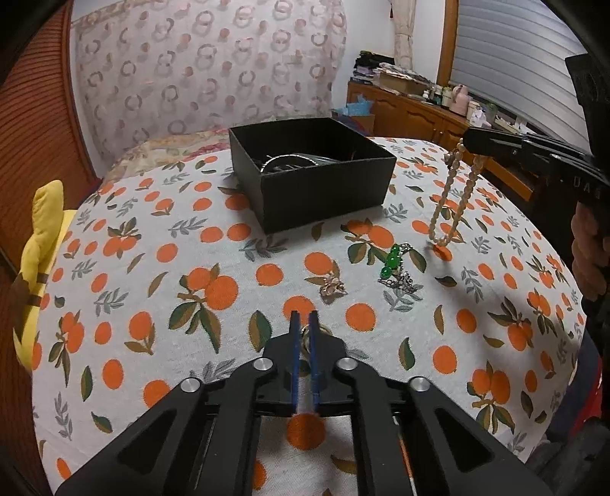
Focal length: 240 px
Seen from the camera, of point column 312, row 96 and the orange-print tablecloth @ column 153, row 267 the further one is point column 312, row 96.
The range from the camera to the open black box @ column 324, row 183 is 0.177 m.
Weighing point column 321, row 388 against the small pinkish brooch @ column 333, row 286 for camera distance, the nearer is point column 321, row 388.
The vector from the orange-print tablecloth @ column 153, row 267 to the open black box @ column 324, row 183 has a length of 0.155 m.
